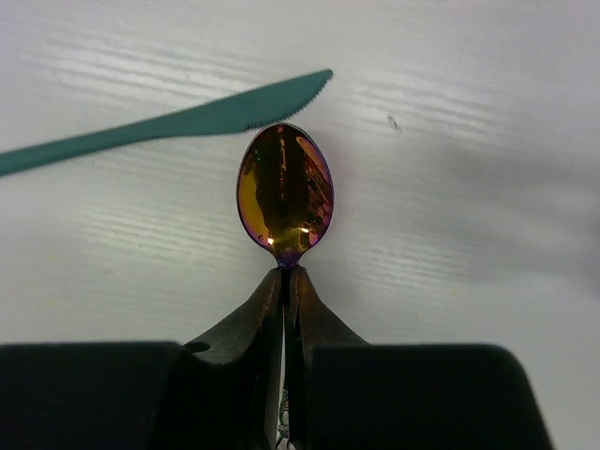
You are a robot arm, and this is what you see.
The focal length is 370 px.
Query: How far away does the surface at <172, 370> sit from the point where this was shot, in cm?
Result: 3.2
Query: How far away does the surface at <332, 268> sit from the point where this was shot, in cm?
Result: 15.4
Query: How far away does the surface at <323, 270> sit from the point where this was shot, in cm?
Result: 15.5
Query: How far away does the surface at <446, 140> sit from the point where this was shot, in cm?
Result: 13.9
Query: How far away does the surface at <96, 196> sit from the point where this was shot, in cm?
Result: 14.6
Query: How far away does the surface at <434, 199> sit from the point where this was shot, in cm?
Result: 14.6
